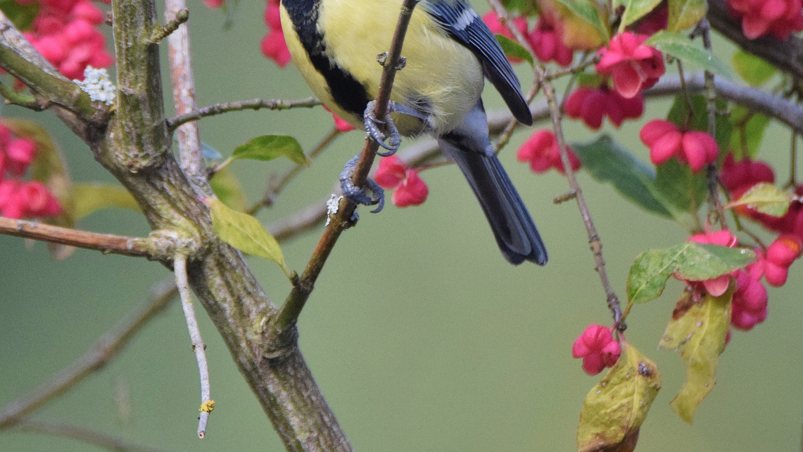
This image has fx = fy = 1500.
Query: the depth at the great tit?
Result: About 16.0 in.
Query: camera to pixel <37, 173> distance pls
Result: About 16.1 in.
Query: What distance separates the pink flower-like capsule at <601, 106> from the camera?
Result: About 16.0 in.
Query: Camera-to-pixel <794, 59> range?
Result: About 16.1 in.
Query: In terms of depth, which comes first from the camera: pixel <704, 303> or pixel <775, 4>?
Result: Pixel <704, 303>.
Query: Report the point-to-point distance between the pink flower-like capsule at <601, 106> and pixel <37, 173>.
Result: About 6.1 in.
